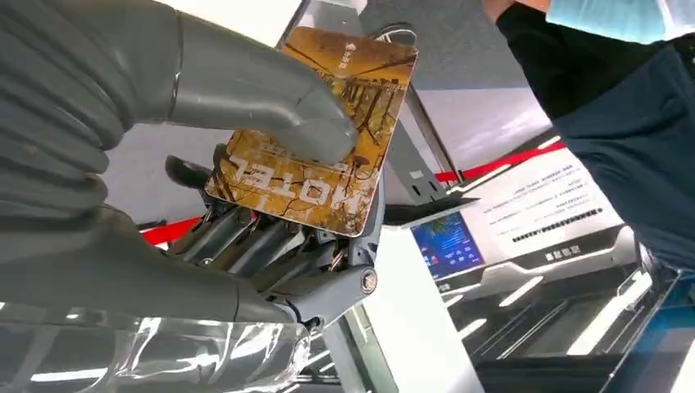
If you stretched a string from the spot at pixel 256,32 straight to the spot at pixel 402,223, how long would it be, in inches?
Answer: about 25.0 inches
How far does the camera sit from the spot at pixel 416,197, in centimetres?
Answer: about 105.6 centimetres
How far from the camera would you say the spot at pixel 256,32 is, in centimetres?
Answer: about 50.2 centimetres
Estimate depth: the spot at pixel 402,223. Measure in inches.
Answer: about 38.6 inches
